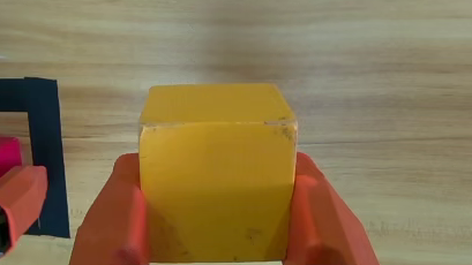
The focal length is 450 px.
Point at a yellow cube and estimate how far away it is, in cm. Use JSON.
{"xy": [216, 143], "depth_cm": 11.7}
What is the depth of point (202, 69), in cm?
24.9
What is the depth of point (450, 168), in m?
0.251
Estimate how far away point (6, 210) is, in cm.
21.2
